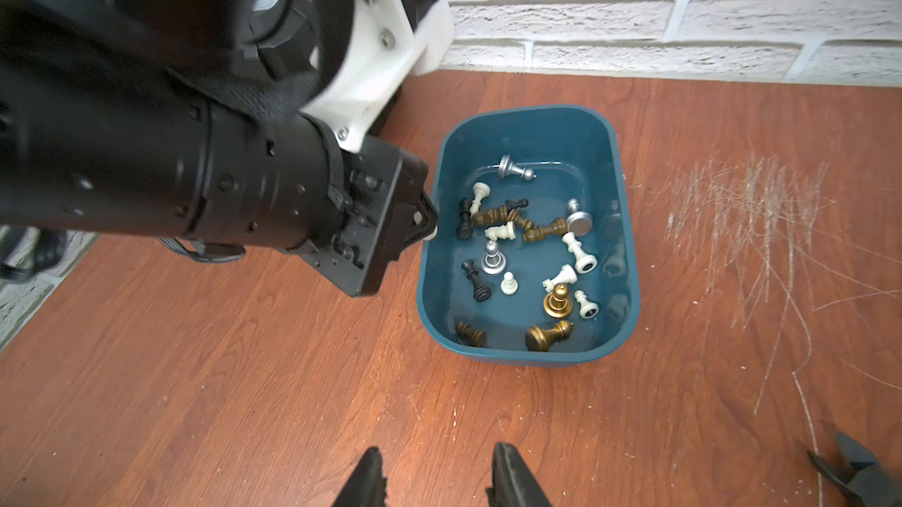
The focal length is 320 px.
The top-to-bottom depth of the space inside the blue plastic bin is 6.2cm.
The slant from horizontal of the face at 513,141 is 83°.
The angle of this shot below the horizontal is 55°.
